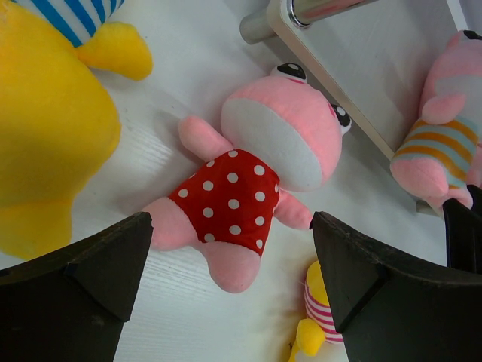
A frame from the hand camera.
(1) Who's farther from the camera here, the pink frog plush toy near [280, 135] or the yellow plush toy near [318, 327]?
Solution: yellow plush toy
